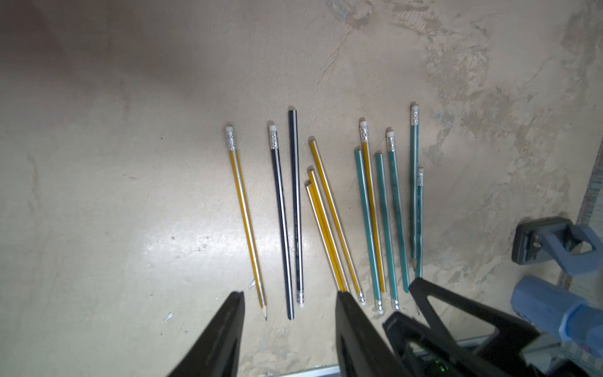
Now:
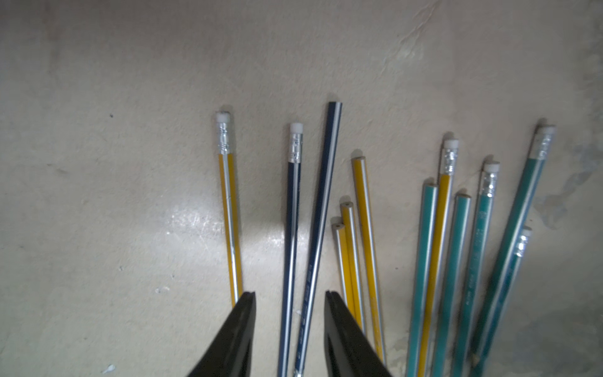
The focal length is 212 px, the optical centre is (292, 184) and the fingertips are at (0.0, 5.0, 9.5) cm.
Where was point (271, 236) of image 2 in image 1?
[267, 199]
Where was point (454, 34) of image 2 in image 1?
[351, 63]
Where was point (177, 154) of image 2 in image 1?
[203, 155]
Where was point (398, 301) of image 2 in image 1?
[356, 231]
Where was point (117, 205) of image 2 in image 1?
[168, 194]
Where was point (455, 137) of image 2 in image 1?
[365, 119]
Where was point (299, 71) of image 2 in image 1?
[269, 96]
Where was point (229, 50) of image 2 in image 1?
[227, 90]
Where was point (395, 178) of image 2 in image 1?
[336, 150]
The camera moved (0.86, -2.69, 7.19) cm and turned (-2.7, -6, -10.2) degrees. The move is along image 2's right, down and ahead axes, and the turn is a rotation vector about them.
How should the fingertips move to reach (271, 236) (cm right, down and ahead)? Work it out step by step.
Match in image 1: (267, 199)
Lens distortion: small
Without the rotation = (267, 199) rotated by (2.7, 6, 10.2) degrees = (288, 186)
Parallax in y = 186 - 236 = -50 px
Pixels from centre = 186 - 184 = 2 px
Depth = (focal length · move down - pixels from centre · move ahead) / parallax = (212 · (-2.69) - 2 · 7.19) / (-50) = (-570.28 - 14.38) / (-50) = -584.66 / (-50) = 11.7 cm
Right of the camera ≈ -1.2 cm
Down from the camera ≈ 2.7 cm
From the fingertips = (right, down, depth) - fingertips = (-1.2, 2.7, 11.7) - (0.0, 5.0, 9.5) = (-1.2, -2.3, 2.2) cm
Between the fingers? no
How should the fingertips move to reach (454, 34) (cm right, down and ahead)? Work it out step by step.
Match in image 1: (351, 63)
Lens distortion: small
Without the rotation = (351, 63) rotated by (2.7, 6, 10.2) degrees = (401, 59)
Parallax in x = 401 - 454 = -53 px
Pixels from centre = 401 - 292 = 109 px
Depth = (focal length · move right - pixels from centre · move ahead) / parallax = (212 · 0.86 - 109 · 7.19) / (-53) = (182.32 - 783.71) / (-53) = -601.39 / (-53) = 11.3 cm
Right of the camera ≈ 8.7 cm
Down from the camera ≈ -7.5 cm
From the fingertips = (right, down, depth) - fingertips = (8.7, -7.5, 11.3) - (0.0, 5.0, 9.5) = (8.7, -12.5, 1.8) cm
Between the fingers? no
